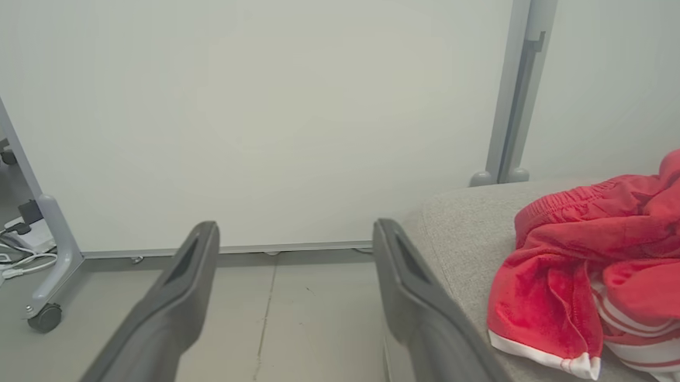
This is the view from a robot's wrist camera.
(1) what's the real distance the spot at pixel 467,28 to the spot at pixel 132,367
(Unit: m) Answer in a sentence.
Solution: From the spot at pixel 467,28 to the spot at pixel 132,367 it is 0.751 meters.
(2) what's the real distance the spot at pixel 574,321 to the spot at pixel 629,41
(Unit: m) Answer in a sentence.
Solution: From the spot at pixel 574,321 to the spot at pixel 629,41 it is 0.655 meters.
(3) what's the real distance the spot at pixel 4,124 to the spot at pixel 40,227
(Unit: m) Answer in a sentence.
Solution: From the spot at pixel 4,124 to the spot at pixel 40,227 it is 0.514 meters.
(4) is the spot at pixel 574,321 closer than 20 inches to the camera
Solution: Yep
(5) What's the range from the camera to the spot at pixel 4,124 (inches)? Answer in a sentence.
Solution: The depth of the spot at pixel 4,124 is 27.3 inches.
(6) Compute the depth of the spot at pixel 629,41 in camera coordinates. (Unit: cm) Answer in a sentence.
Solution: The estimated depth of the spot at pixel 629,41 from the camera is 72.5 centimeters.
